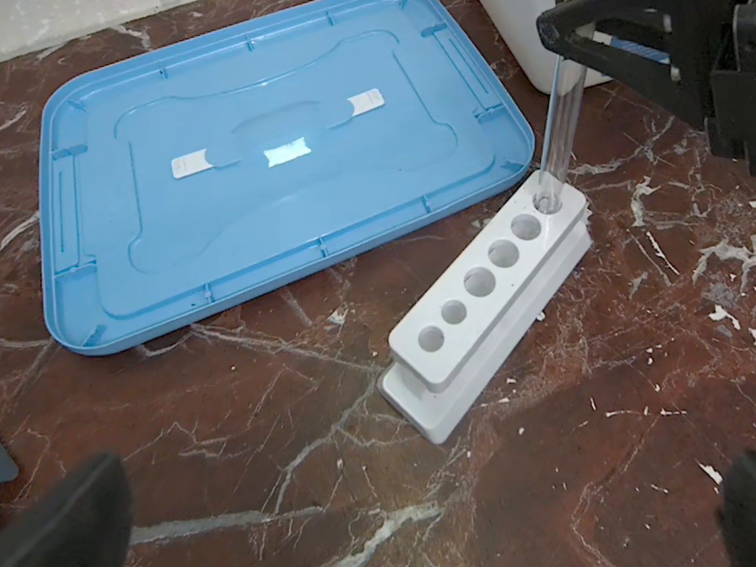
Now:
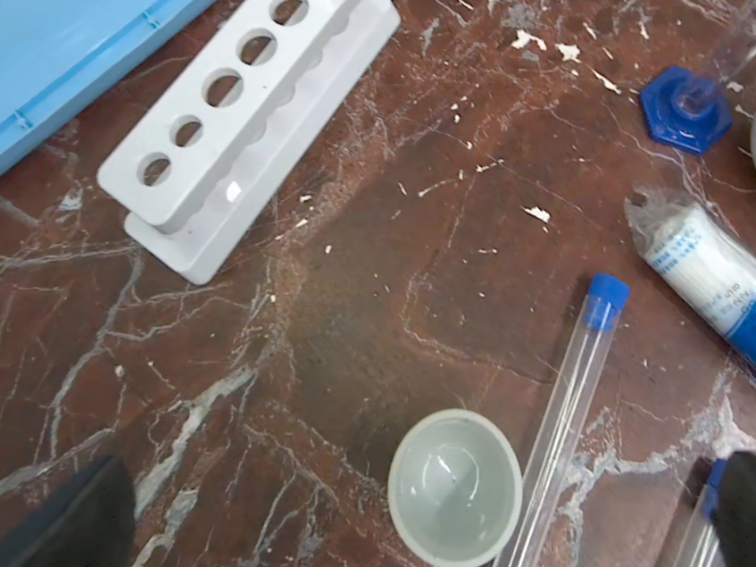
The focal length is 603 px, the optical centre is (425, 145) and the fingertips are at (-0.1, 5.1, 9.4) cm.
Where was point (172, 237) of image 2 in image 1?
[436, 395]
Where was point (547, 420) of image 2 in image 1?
out of view
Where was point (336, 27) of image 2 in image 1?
[554, 249]
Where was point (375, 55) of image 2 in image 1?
[572, 278]
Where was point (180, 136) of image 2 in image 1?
[450, 315]
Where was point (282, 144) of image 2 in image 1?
[506, 332]
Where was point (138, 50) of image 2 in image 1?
[412, 223]
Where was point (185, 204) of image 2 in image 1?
[451, 374]
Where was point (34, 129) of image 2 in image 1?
[328, 258]
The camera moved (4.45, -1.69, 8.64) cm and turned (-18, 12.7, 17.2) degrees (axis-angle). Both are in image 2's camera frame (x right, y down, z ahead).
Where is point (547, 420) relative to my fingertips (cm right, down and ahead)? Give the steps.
In image 1: out of view, so can't triangulate
Estimated depth ~ 24.5 cm
Right of the camera ~ 5.0 cm
Down from the camera ~ 10.5 cm
Offset = (right, down, depth) - fingertips = (5.0, 10.5, 24.5) - (-0.1, 5.1, 9.4) = (5.1, 5.4, 15.1) cm
Between the fingers? no
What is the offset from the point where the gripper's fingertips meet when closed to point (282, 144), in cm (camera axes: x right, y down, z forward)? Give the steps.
In image 1: (506, 332)
Lens distortion: small
With the camera's turn undone = (506, 332) rotated by (18, -12.7, -17.2) degrees = (393, 127)
Disparity in x = 393 - 282 = 111 px
Pixels from centre = 393 - 425 = -32 px
Depth = (focal length * move right - pixels from centre * move ahead) / disparity = (603 * 4.45 - (-32) * 8.64) / 111 = (2683.35 - (-276.48)) / 111 = 2959.83 / 111 = 26.7 cm
Right of the camera = (x - centre x) * depth / focal length = (282 - 425) * 26.7 / 603 = -6.3 cm
Down from the camera = (y - centre y) * depth / focal length = (144 - 145) * 26.7 / 603 = 0.0 cm
Offset = (right, down, depth) - fingertips = (-6.3, 0.0, 26.7) - (-0.1, 5.1, 9.4) = (-6.2, -5.1, 17.3) cm
Between the fingers? no
